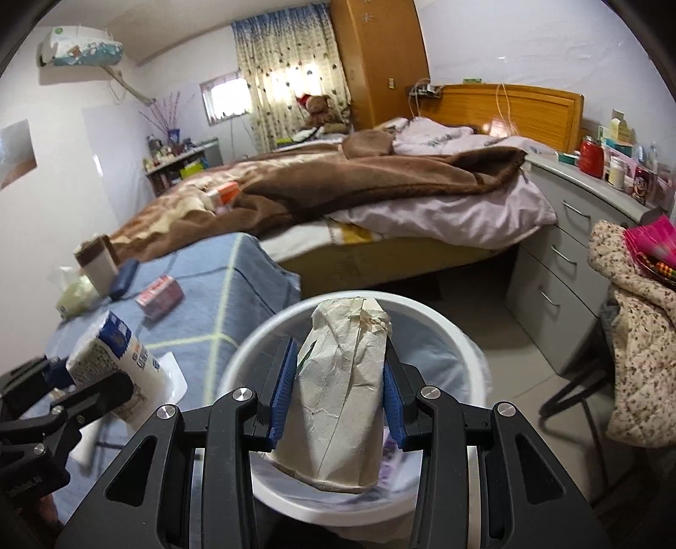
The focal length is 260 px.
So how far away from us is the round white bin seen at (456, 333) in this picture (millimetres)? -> Somewhere near 223 mm.
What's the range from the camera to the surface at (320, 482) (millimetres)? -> Maybe 76 mm.
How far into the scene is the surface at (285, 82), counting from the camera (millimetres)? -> The camera is 2010 mm from the surface at (285, 82).
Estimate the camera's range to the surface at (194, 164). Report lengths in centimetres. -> 204.1 cm or so.
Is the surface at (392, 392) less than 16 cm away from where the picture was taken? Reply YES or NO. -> YES
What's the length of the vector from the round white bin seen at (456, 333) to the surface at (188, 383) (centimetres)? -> Somewhere around 28.1 cm.
